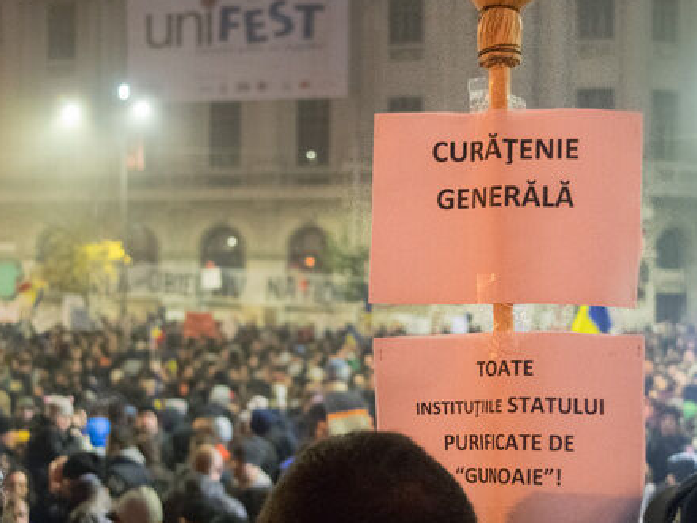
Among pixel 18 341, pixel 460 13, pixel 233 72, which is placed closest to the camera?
pixel 460 13

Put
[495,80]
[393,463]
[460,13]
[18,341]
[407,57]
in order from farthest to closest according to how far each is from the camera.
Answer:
[407,57] > [18,341] > [460,13] > [495,80] > [393,463]

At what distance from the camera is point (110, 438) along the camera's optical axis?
7397 mm

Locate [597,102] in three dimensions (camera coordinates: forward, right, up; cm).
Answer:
(2867, 651, 415)

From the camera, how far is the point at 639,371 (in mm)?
2292

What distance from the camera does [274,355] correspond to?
1844 centimetres

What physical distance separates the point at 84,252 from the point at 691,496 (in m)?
29.3

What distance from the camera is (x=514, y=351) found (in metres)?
2.33

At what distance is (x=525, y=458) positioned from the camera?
2307 mm

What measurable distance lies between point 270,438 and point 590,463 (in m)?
6.00

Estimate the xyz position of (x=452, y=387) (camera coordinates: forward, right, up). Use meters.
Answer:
(2.36, 0.22, -0.27)

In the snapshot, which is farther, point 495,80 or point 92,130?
point 92,130

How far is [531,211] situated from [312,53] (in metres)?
26.7

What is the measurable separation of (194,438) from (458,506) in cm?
724

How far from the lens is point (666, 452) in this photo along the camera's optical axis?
7556 millimetres

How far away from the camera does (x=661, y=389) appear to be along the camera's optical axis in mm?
11804

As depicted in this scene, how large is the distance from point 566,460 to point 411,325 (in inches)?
695

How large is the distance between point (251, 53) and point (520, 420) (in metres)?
27.1

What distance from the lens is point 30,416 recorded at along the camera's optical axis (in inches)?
398

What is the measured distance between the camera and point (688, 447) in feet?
25.7

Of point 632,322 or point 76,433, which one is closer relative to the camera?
point 76,433

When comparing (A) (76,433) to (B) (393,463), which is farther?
(A) (76,433)

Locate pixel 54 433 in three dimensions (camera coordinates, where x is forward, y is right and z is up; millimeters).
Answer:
(7524, -2042, -1194)
